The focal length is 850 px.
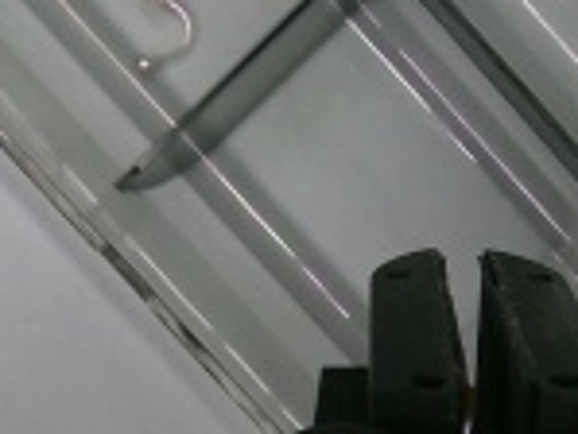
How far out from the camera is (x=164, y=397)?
6.71 inches

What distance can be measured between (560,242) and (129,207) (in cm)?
8.2

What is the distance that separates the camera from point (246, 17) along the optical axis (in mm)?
161

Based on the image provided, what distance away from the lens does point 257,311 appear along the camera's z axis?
165 mm

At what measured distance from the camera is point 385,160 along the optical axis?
158 millimetres

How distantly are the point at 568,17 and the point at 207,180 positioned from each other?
0.073 metres

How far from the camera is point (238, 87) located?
0.517 feet

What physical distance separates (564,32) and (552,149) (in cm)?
2.1

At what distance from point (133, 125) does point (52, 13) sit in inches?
0.99

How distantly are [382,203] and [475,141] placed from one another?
21 mm

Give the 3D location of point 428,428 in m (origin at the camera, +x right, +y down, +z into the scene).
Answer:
(0.012, 0.019, 0.073)

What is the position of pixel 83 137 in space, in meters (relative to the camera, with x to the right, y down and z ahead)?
(-0.038, -0.015, 0.168)

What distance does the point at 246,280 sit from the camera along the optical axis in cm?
16.5

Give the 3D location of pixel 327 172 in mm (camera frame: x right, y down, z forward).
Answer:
(8, -8, 160)

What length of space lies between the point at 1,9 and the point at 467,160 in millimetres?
91

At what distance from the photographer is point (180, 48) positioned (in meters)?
0.164

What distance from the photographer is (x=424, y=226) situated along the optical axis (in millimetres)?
158

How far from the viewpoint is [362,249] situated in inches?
6.31
